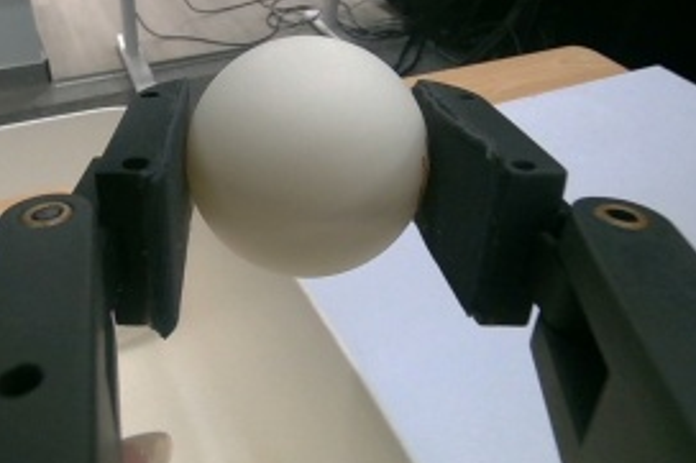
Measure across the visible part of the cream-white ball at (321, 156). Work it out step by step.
Real size ~ 4.3 cm
Endpoints: (190, 156), (426, 156)
Size in the image = 426 - 190 = 236 px
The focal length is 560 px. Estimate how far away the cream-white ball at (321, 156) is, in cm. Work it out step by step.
Depth = focal length * real size / size in the image = 560 * 4.3 / 236 = 10.2 cm
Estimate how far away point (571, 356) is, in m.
0.073
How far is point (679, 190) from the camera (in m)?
0.474
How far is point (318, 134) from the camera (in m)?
0.095
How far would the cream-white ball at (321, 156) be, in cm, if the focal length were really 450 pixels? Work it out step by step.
Depth = focal length * real size / size in the image = 450 * 4.3 / 236 = 8.2 cm
